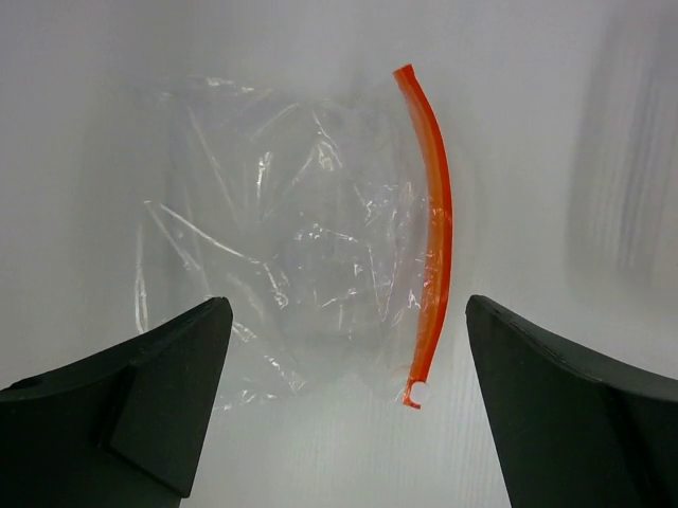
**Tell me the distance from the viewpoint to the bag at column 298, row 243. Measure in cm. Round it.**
roughly 36 centimeters

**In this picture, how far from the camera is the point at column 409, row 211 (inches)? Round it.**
roughly 14 inches

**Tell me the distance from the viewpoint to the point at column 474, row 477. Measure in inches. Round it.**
roughly 13 inches

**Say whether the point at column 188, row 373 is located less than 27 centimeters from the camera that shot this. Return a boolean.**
true

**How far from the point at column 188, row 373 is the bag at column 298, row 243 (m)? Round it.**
roughly 0.25 meters

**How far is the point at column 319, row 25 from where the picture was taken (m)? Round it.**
roughly 0.37 meters

